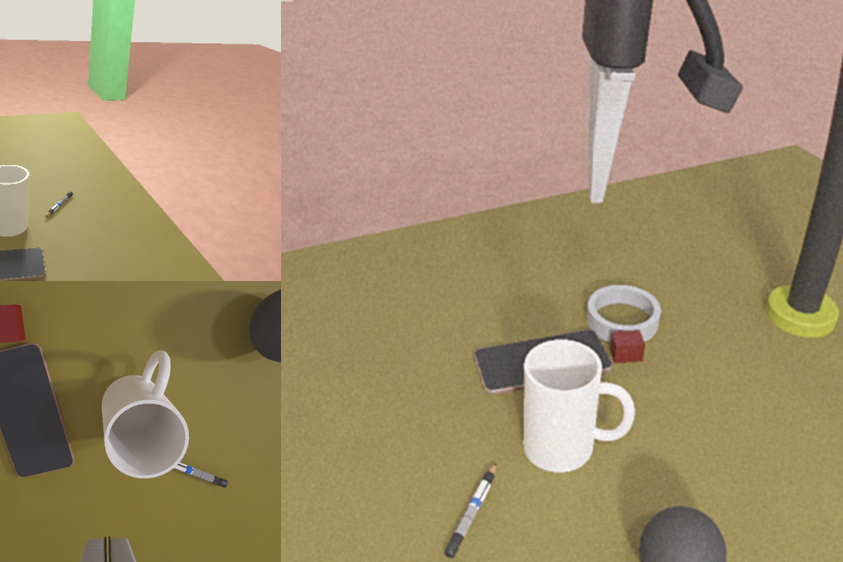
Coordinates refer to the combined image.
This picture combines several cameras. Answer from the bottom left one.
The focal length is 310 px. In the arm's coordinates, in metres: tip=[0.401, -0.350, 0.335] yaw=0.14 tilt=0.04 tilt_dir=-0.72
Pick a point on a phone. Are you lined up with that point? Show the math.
Phone: pixel (26, 409)
Going straight down, the gripper lands at: (98, 385)
Error right in the picture: about -0.083 m
Error up in the picture: about -0.024 m
Picture right, in the arm's axes = (cos(yaw), sin(yaw)) = (cos(0.14), sin(0.14)) = (0.990, 0.140)
Picture up, in the arm's axes = (-sin(yaw), cos(yaw)) = (-0.140, 0.990)
Move = error right * picture right + error up * picture up = -0.083 * (0.990, 0.140) + (-0.024) * (-0.140, 0.990) = (-0.079, -0.035) m
New position = tip + move = (0.401, -0.350) + (-0.079, -0.035) = (0.322, -0.385) m
Length of the move = sqrt((-0.079)^2 + (-0.035)^2) = 0.086 m
Lined up (within 0.02 m)? 0.086 >= 0.02, so no
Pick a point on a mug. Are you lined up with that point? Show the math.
Mug: pixel (143, 426)
Going straight down, the gripper lands at: (98, 385)
Error right in the picture: about 0.053 m
Error up in the picture: about -0.051 m
Picture right, in the arm's axes = (cos(yaw), sin(yaw)) = (cos(0.14), sin(0.14)) = (0.990, 0.140)
Picture up, in the arm's axes = (-sin(yaw), cos(yaw)) = (-0.140, 0.990)
Move = error right * picture right + error up * picture up = 0.053 * (0.990, 0.140) + (-0.051) * (-0.140, 0.990) = (0.060, -0.043) m
New position = tip + move = (0.401, -0.350) + (0.060, -0.043) = (0.461, -0.393) m
Length of the move = sqrt(0.060^2 + (-0.043)^2) = 0.074 m
Lined up (within 0.02 m)? 0.074 >= 0.02, so no
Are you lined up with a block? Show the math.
Block: pixel (7, 323)
Going straight down, the gripper lands at: (98, 385)
Error right in the picture: about -0.089 m
Error up in the picture: about 0.071 m
Picture right, in the arm's axes = (cos(yaw), sin(yaw)) = (cos(0.14), sin(0.14)) = (0.990, 0.140)
Picture up, in the arm's axes = (-sin(yaw), cos(yaw)) = (-0.140, 0.990)
Move = error right * picture right + error up * picture up = -0.089 * (0.990, 0.140) + 0.071 * (-0.140, 0.990) = (-0.098, 0.058) m
New position = tip + move = (0.401, -0.350) + (-0.098, 0.058) = (0.303, -0.292) m
Length of the move = sqrt((-0.098)^2 + 0.058^2) = 0.114 m
Lined up (within 0.02 m)? 0.114 >= 0.02, so no
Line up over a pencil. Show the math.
Pencil: pixel (201, 475)
Going straight down, the gripper lands at: (98, 385)
Error right in the picture: about 0.127 m
Error up in the picture: about -0.117 m
Picture right, in the arm's axes = (cos(yaw), sin(yaw)) = (cos(0.14), sin(0.14)) = (0.990, 0.140)
Picture up, in the arm's axes = (-sin(yaw), cos(yaw)) = (-0.140, 0.990)
Move = error right * picture right + error up * picture up = 0.127 * (0.990, 0.140) + (-0.117) * (-0.140, 0.990) = (0.142, -0.098) m
New position = tip + move = (0.401, -0.350) + (0.142, -0.098) = (0.543, -0.448) m
Length of the move = sqrt(0.142^2 + (-0.098)^2) = 0.173 m
Lined up already (within 0.02 m)? 0.173 >= 0.02, so no
